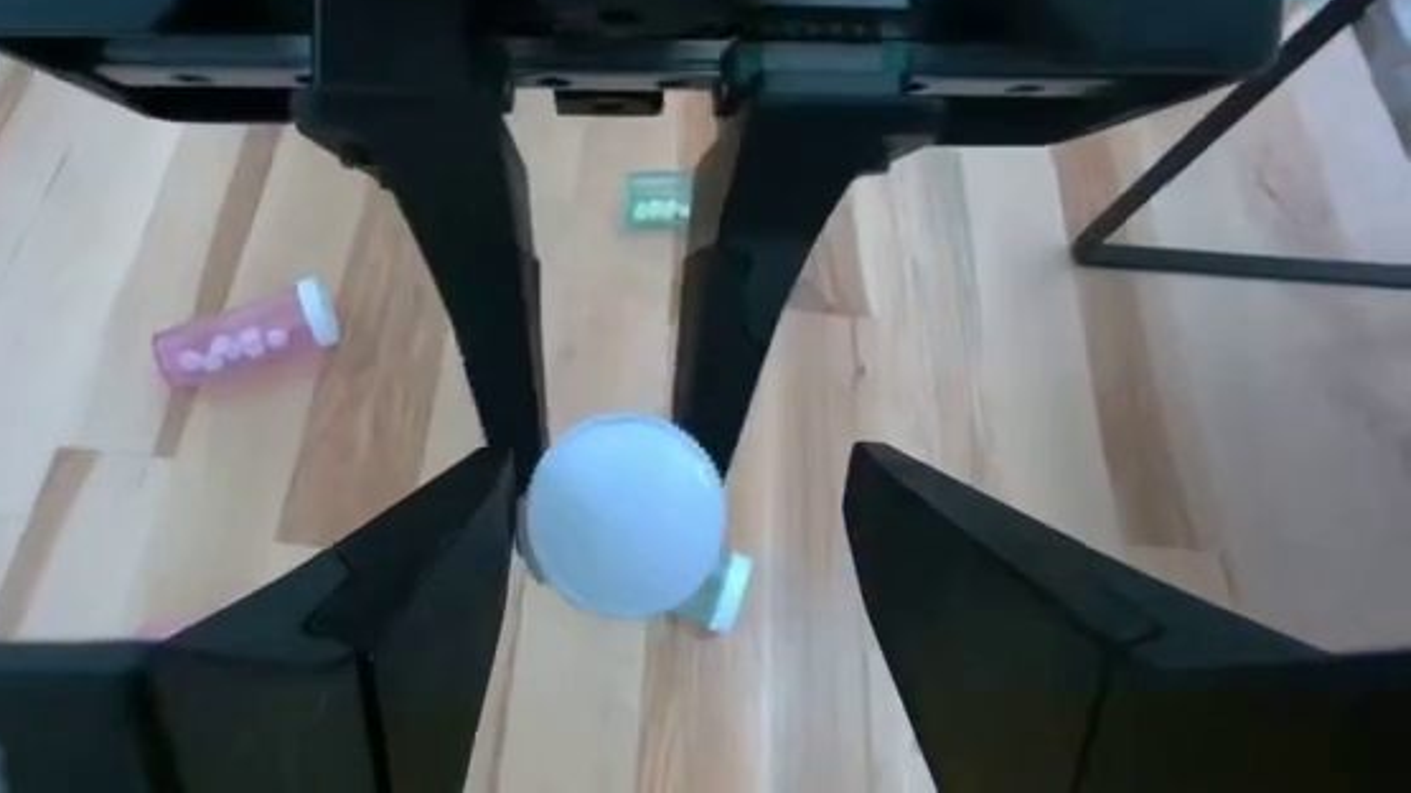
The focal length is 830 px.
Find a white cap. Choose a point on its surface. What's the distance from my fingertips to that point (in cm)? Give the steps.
Where the fingertips would meet: at (688, 482), depth: about 10.9 cm
White cap: at (624, 537), depth: about 10.0 cm
Ahead = object depth - fingertip depth = 10.0 - 10.9 = -0.9 cm
Right of the fingertips: about -0.9 cm
Down from the fingertips: about 0.5 cm
Distance = sqrt(ahead^2 + right^2 + down^2) = sqrt((-0.9)^2 + (-0.9)^2 + 0.5^2) = 1.4 cm
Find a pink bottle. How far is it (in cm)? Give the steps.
Position in the image: (278, 326)
Edges: (158, 365), (329, 308)
Size in the image = sqrt((329 - 158)^2 + (365 - 308)^2) = 180 px
Physical size: about 6.7 cm
Distance from the camera = focal length * physical size / size in the image = 830 * 6.7 / 180 = 30.9 cm
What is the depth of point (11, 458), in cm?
29.5
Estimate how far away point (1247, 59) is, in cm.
11.6
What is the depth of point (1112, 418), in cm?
32.4
